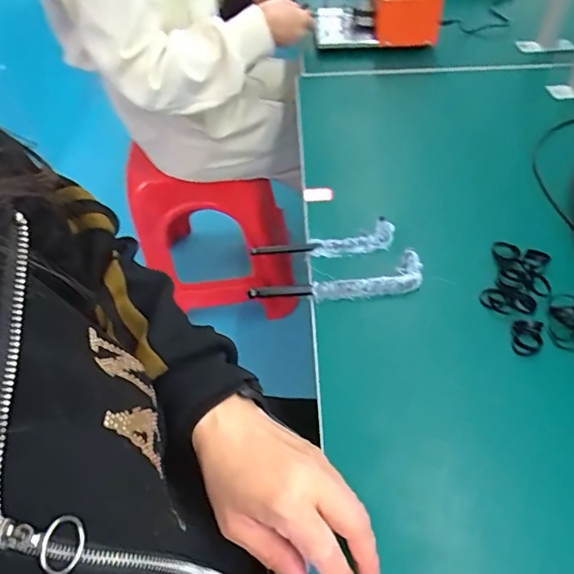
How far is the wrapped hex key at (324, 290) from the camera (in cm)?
50.1
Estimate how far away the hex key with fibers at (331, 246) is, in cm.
53.4
